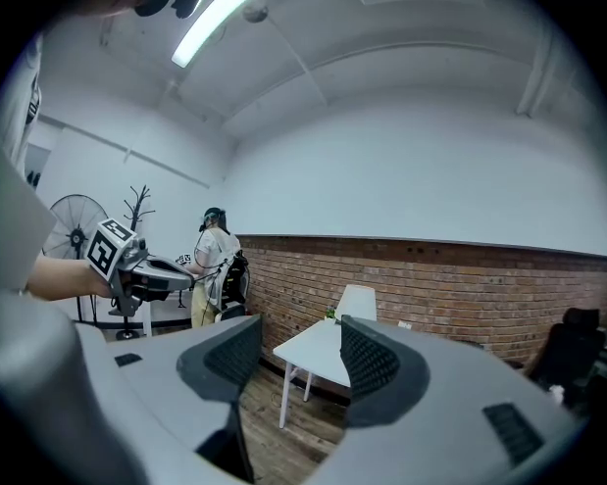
Of the two, the lamp near (357, 302) and the spot at (327, 300), which one is farther back? Answer in a sentence.
The spot at (327, 300) is further away.
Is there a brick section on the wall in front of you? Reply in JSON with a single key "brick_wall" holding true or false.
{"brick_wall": true}
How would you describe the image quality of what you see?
The view is a wide fisheye image with strong curved distortion and dark corners.
How far does the camera sit from the spot at (214, 204)? Roughly is fine. Tell me briefly.
Depth: 203cm.
How far apart, point to point, are the lamp near (357, 302) and the spot at (261, 133)? Roughly is fine. Tell me briefly.
Somewhere around 247cm.
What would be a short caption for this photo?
Gripper view of a brick-walled room
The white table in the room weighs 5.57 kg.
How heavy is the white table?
The white table weighs 5.57 kg.
